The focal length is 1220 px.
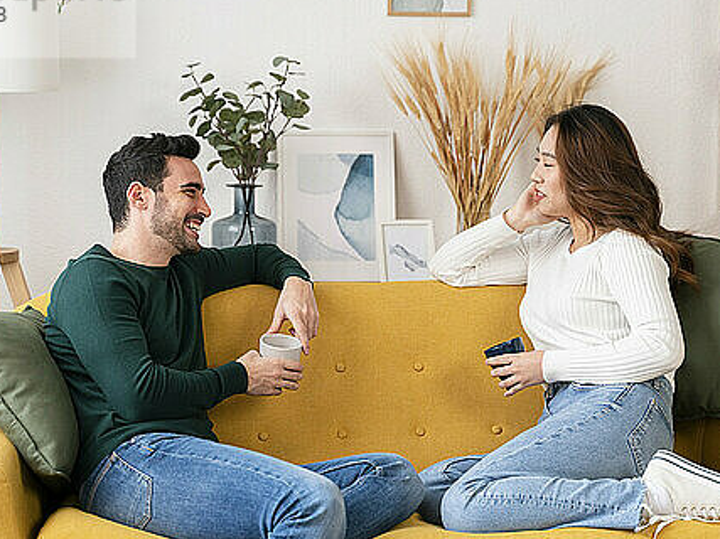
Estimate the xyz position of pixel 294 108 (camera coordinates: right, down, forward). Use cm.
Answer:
(-19, -46, 346)

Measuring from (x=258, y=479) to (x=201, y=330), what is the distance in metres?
0.60

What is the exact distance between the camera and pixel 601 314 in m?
2.76

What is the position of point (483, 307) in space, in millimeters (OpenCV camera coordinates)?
(311, 96, 3062)

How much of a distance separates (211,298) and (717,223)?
178 cm

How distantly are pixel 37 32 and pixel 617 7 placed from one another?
174 cm

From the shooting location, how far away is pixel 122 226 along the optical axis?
9.11 feet

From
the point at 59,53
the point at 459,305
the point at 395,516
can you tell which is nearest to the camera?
the point at 395,516

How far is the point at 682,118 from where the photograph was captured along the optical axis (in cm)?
383

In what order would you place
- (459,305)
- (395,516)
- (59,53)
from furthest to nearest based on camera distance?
(59,53), (459,305), (395,516)

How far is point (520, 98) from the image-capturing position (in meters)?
3.75

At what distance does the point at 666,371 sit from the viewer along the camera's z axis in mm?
2680

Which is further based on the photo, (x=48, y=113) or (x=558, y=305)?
(x=48, y=113)

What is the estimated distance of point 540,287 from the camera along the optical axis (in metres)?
2.91

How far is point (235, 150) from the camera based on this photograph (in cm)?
341

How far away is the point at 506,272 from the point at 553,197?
0.97 feet

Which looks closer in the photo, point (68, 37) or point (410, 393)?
point (410, 393)

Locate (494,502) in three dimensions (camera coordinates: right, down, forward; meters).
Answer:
(0.28, 0.48, 2.49)

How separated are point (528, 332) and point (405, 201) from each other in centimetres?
100

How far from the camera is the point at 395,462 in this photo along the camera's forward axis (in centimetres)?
260

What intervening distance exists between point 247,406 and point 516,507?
77 cm

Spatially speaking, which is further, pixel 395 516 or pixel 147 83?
pixel 147 83

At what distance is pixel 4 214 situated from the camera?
3.75 meters
